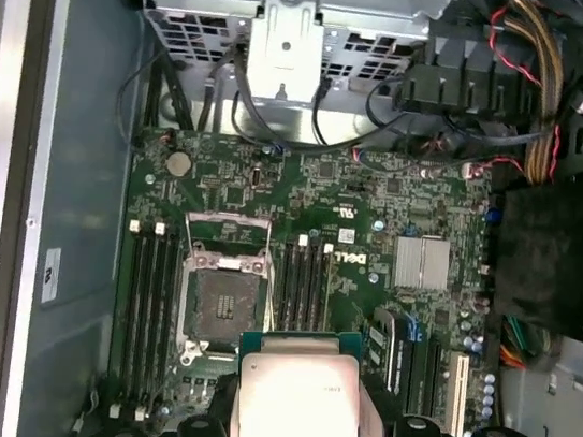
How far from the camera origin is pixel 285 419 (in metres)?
0.15

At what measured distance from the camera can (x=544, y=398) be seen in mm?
317

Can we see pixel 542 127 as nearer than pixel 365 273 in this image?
Yes

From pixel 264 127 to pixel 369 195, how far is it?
0.11 m

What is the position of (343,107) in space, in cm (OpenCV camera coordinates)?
(4.5, -9.8, 37.8)

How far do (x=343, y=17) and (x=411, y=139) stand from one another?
0.12 metres

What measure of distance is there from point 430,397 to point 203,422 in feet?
0.99

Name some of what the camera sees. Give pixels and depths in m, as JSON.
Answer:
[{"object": "open socket", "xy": [221, 303], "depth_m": 0.349}, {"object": "cpu", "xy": [296, 396], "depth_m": 0.148}]

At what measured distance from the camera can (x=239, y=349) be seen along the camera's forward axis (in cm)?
15.4

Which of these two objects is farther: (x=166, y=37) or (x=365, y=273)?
(x=365, y=273)

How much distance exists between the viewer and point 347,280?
1.180ft

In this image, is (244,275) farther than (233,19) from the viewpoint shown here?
Yes

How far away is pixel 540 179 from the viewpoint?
0.31m

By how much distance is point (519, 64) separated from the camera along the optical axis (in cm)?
28.9

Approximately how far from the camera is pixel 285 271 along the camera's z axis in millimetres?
351

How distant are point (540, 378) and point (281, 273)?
0.21m

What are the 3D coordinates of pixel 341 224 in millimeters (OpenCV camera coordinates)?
(42, 5, 361)

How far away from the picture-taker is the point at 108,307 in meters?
0.34
